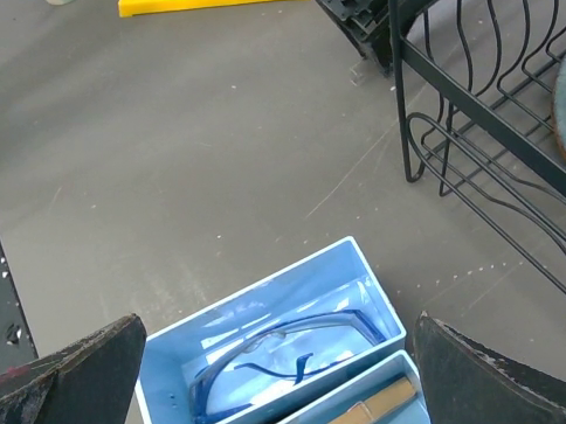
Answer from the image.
[request] If the frame stays fixed, which way must the picture move to put the rack seen at <485, 43> in the centre, right or left?
[reply] left
[request] If a crop mistakenly cut the part of the rack seen at <485, 43> out of the photo, which half was removed, left or right?
[reply] right
